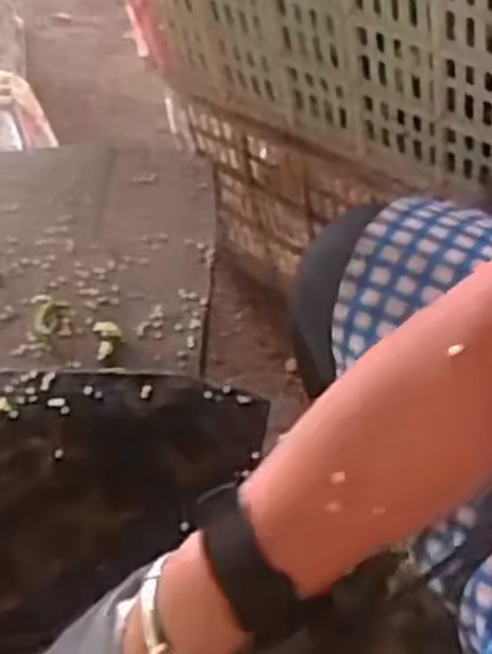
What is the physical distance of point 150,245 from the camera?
28.88 inches

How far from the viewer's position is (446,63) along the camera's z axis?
26.26 inches

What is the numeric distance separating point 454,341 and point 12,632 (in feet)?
1.084

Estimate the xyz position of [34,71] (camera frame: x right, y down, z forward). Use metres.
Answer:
(-0.308, -0.374, 1.331)

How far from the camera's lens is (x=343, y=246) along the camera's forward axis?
2.040 ft

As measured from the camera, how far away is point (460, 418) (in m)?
0.388

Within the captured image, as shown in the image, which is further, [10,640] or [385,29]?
[385,29]

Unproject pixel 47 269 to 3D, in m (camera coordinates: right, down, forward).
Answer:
(-0.152, -0.047, 0.728)

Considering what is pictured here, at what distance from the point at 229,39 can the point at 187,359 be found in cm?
30.1

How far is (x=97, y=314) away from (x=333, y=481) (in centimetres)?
33.9

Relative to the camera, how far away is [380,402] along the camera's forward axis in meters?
0.402

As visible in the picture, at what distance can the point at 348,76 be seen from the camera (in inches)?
29.47

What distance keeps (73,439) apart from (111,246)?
173 mm

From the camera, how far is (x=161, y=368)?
66.6cm

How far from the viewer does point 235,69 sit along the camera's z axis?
833 mm

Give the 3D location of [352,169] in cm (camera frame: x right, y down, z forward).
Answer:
(9.9, -14.5, 83.1)

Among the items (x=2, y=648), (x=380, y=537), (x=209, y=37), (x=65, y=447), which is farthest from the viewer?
(x=209, y=37)

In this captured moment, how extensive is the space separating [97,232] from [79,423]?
175 mm

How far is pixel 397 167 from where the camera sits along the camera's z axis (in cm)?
79.7

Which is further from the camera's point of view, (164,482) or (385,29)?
(385,29)

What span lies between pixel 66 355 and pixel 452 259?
291 millimetres

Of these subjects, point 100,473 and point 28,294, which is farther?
point 28,294

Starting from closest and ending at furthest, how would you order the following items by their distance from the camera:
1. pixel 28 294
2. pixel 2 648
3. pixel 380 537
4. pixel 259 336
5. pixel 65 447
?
pixel 380 537
pixel 2 648
pixel 65 447
pixel 28 294
pixel 259 336
